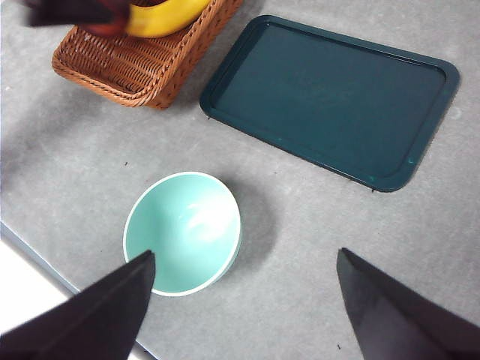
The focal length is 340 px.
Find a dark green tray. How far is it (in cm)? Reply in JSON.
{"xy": [330, 97], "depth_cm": 38.9}
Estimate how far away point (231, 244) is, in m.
0.360
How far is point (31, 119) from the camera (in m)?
0.515
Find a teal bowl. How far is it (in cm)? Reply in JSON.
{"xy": [183, 232], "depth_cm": 37.9}
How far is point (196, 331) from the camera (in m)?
0.338
